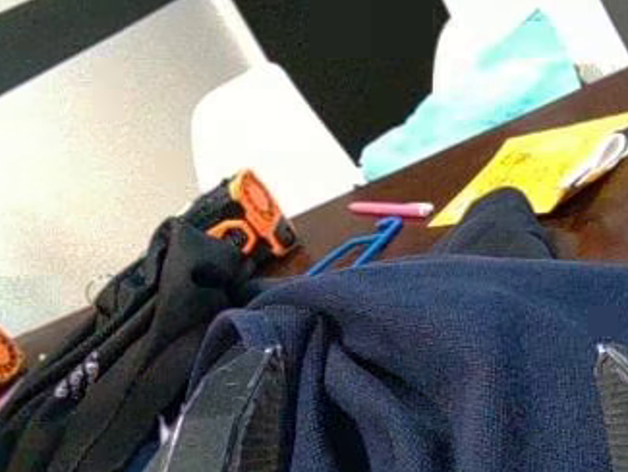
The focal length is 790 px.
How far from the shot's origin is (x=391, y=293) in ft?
0.819

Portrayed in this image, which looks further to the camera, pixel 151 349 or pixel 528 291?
pixel 151 349

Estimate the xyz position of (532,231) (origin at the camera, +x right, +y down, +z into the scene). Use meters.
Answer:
(0.125, -0.002, 0.446)

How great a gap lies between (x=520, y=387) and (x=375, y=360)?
0.051 metres

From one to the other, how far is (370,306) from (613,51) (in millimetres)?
802

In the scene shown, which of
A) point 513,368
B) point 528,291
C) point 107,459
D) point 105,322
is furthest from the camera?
point 105,322

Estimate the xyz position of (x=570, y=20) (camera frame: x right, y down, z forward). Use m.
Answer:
(0.321, -0.269, 0.978)

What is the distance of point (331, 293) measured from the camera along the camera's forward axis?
0.260 metres

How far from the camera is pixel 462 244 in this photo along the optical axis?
452mm

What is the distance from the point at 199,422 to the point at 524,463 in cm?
13.3

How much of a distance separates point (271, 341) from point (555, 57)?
81.6cm

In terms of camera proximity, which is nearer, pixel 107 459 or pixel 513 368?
pixel 513 368

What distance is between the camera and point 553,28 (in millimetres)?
1001

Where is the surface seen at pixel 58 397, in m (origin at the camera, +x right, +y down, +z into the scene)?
(-0.110, 0.070, 0.346)

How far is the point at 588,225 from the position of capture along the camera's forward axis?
18.22 inches

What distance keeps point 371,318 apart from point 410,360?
0.82 inches

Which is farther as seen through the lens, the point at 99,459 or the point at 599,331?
the point at 99,459

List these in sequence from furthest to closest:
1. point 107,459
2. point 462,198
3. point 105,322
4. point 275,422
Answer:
point 462,198, point 105,322, point 107,459, point 275,422

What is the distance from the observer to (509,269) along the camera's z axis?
0.880 ft

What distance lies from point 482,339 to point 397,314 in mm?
30

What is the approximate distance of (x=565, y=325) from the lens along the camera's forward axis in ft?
0.748

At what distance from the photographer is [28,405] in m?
0.355

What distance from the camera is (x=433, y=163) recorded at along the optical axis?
2.413ft
